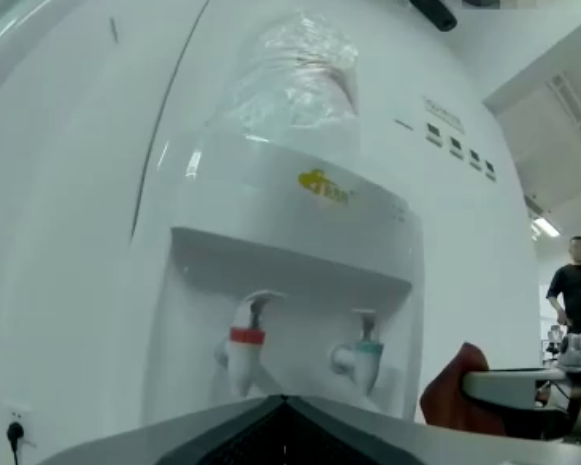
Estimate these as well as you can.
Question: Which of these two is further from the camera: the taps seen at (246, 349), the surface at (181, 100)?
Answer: surface at (181, 100)

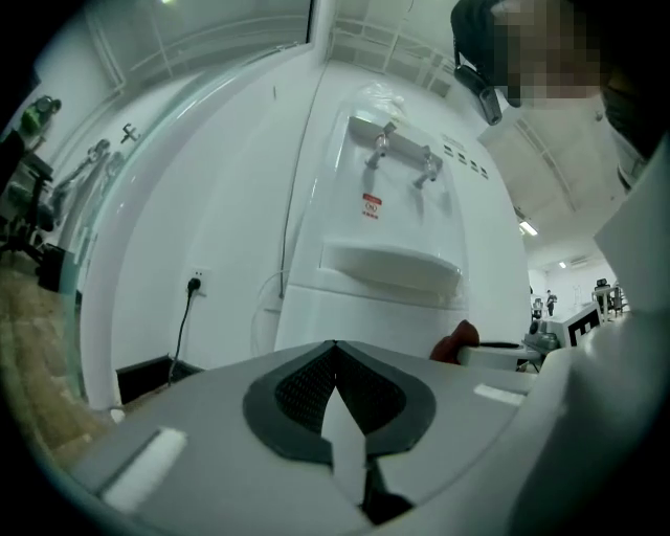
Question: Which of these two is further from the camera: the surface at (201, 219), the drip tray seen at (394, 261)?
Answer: surface at (201, 219)

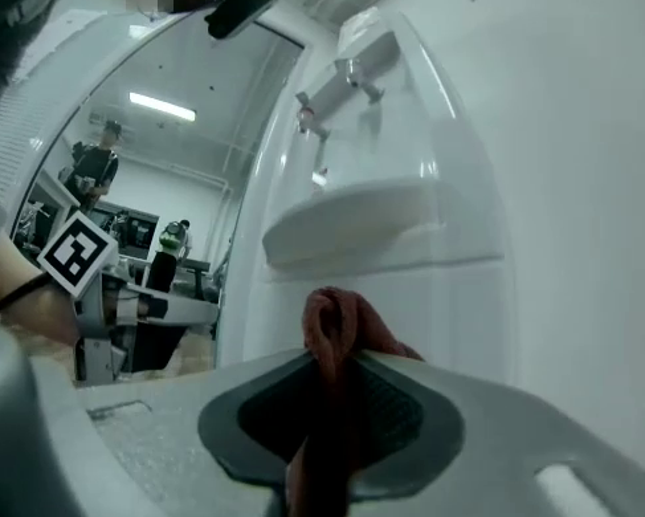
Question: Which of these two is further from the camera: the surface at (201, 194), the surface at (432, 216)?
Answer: surface at (201, 194)

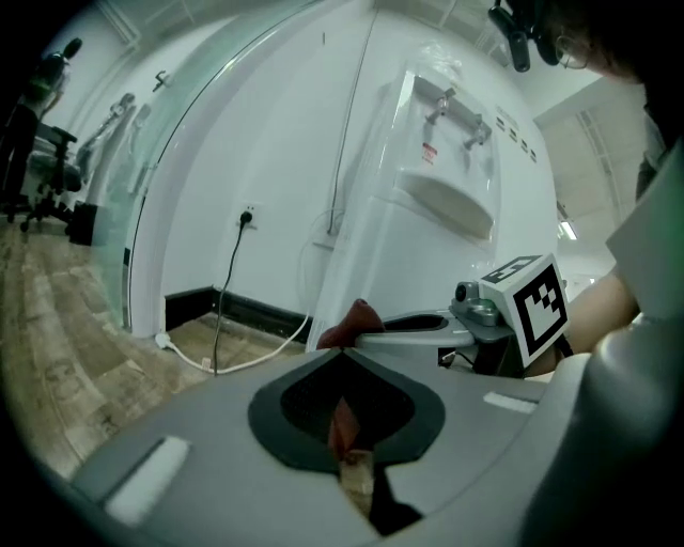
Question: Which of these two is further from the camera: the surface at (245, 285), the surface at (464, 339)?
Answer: surface at (245, 285)

